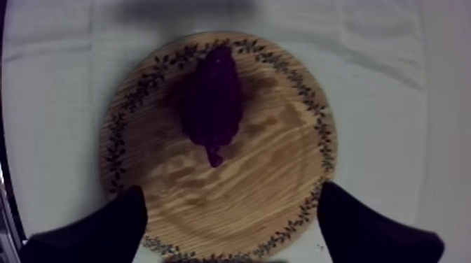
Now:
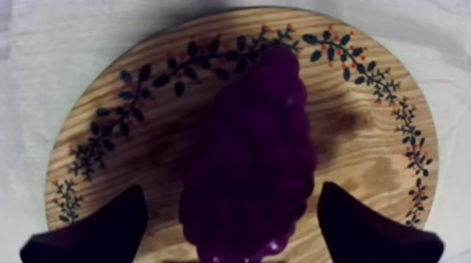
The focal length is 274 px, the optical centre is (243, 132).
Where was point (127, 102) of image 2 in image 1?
[157, 71]
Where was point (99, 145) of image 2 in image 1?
[141, 92]
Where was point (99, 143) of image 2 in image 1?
[141, 91]
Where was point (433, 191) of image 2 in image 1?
[333, 129]
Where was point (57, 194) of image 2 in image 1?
[112, 122]
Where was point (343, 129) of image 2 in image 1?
[260, 87]
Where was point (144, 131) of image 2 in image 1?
[164, 85]
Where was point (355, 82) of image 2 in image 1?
[262, 62]
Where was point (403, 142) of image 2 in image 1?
[299, 94]
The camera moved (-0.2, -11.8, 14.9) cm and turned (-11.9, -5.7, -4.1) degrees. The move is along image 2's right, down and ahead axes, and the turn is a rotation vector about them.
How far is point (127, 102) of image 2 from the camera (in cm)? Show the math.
In image 1: (157, 71)
Lens distortion: too large to triangulate
Depth by eye ≈ 12.9 cm
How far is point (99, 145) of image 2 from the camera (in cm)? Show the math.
In image 1: (141, 92)
Lens distortion: too large to triangulate
Depth by eye ≈ 13.3 cm
